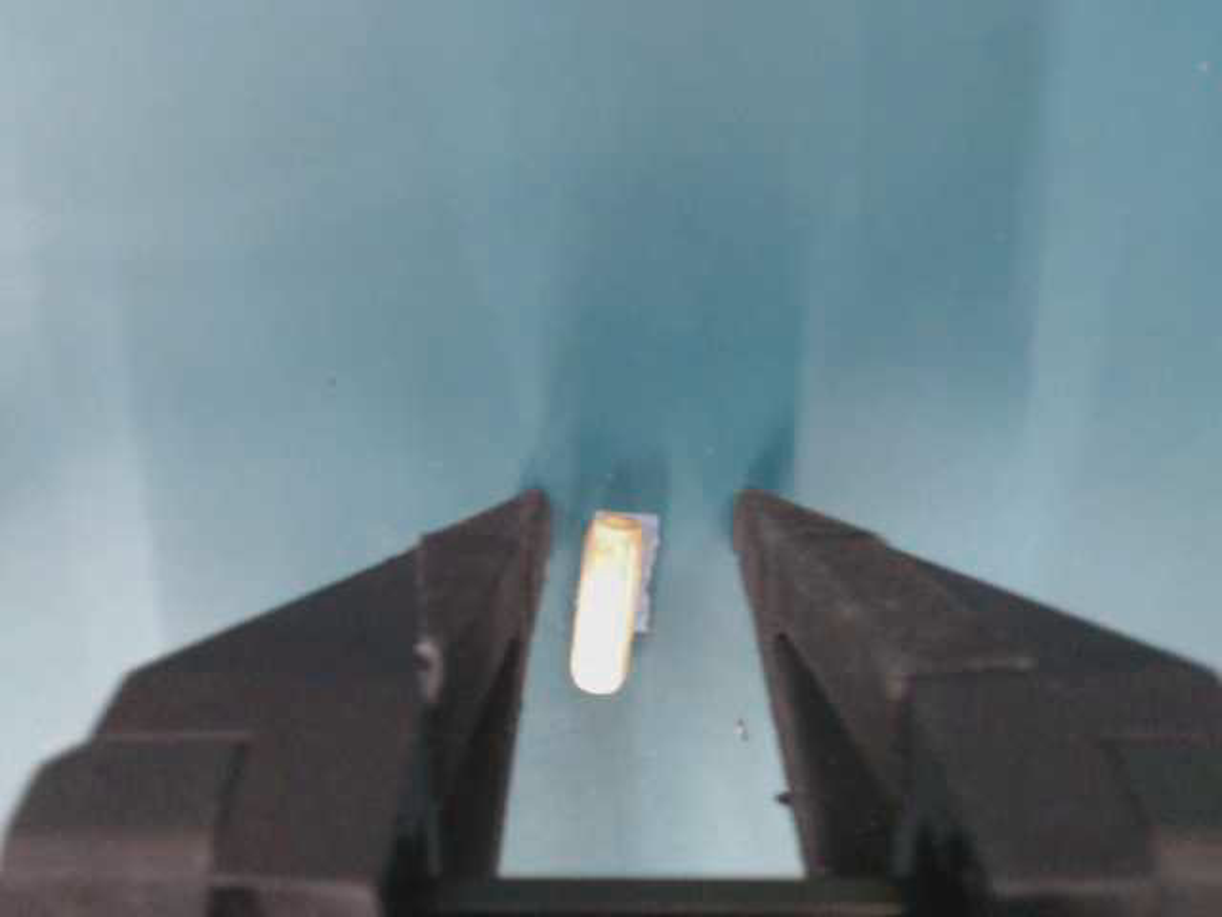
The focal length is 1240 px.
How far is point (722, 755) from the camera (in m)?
0.182
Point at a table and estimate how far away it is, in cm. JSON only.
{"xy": [285, 287], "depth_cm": 15.9}
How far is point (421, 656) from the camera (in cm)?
10.0
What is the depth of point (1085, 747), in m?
0.082
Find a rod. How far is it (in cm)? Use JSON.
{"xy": [608, 598], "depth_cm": 16.6}
